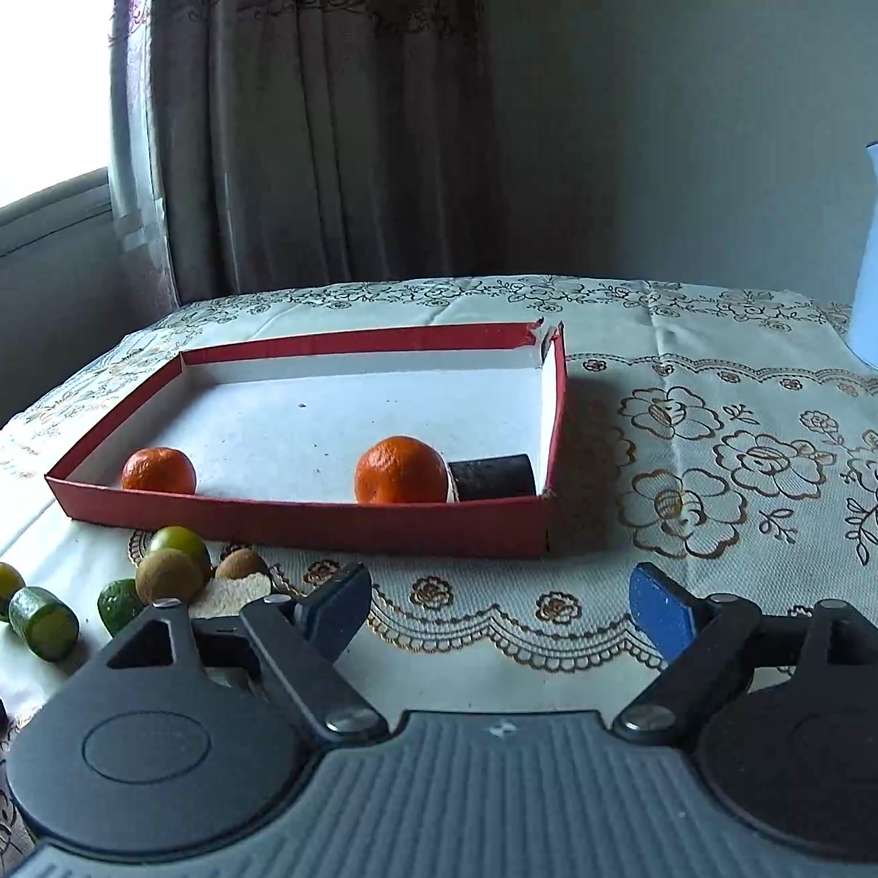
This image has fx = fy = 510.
Question: If something struck the box located at (275, 422) on its right as seen in the photo, would the box located at (275, 422) move toward the edge or the middle of the frame?
Answer: The edge.

Question: To push the box located at (275, 422) off the nearer of the photo's left and right edges, which side of it do I poke, right or left?
Answer: Right.

